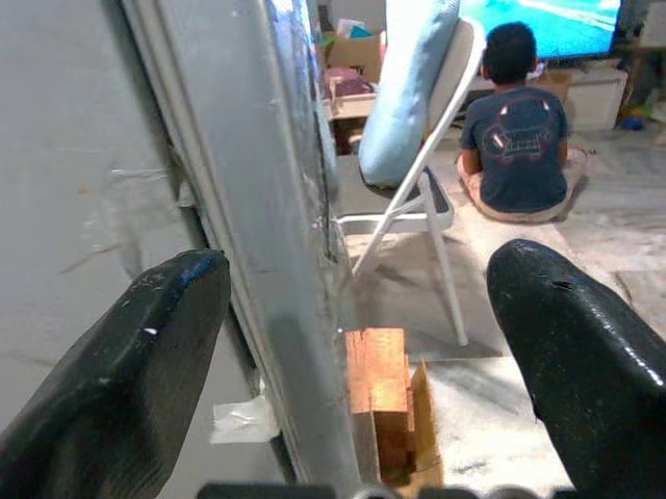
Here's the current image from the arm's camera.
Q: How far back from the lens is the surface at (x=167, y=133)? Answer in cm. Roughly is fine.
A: 14 centimeters
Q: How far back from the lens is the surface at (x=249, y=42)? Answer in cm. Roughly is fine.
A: 13 centimeters
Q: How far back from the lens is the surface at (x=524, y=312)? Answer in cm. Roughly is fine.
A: 9 centimeters
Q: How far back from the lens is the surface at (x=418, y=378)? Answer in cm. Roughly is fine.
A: 97 centimeters
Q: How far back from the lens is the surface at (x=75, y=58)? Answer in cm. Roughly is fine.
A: 12 centimeters
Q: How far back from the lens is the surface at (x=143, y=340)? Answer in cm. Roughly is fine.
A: 6 centimeters
